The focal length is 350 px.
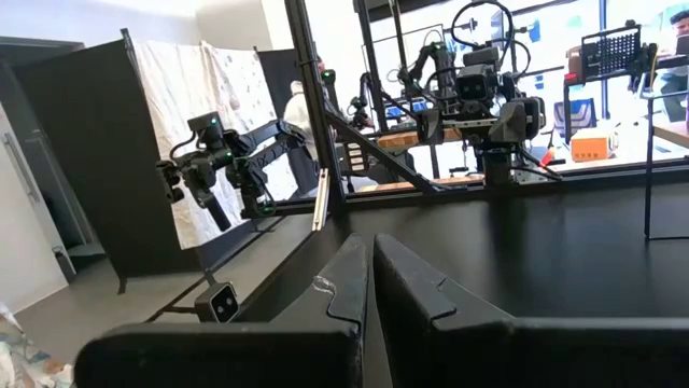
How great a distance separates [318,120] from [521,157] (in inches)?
16.91

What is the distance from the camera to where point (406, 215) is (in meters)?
0.729

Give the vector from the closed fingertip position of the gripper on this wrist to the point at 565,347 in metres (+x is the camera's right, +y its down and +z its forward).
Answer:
(0.012, -0.003, -0.074)

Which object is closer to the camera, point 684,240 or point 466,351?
point 466,351

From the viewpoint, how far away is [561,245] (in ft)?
1.593

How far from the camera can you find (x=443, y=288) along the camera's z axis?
2.76 inches

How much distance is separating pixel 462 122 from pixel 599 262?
0.910 ft

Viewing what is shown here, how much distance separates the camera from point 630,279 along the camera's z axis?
0.384m

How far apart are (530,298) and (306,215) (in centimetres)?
63.5

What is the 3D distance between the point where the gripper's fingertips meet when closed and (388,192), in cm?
72.2

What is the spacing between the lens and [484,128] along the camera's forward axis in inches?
22.10

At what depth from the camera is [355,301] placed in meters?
0.066

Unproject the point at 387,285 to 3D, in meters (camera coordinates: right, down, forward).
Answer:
(0.011, 0.022, 0.085)

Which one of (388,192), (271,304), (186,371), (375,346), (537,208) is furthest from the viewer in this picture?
(388,192)

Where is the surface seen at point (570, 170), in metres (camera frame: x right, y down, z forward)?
(0.457, -0.048, 0.698)

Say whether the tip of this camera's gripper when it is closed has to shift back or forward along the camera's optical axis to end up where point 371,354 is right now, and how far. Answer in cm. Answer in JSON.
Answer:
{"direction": "forward", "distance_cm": 25.9}

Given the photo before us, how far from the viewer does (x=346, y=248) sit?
92 millimetres

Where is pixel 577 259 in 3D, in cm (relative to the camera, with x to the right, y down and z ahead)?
(30.0, 8.2, 44.3)

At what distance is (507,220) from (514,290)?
218mm

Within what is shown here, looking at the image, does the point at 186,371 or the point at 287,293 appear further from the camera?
the point at 287,293

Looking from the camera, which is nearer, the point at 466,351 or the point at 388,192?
the point at 466,351

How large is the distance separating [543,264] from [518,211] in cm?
19.6

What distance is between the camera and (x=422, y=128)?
1.919 ft

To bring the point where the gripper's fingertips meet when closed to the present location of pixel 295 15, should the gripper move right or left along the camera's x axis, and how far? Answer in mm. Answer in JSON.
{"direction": "left", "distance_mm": 106}

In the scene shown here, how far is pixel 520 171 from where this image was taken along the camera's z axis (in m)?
0.712

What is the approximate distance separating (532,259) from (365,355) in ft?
0.864

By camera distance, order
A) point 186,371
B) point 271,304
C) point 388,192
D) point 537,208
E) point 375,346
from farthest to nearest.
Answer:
point 388,192 → point 537,208 → point 271,304 → point 375,346 → point 186,371
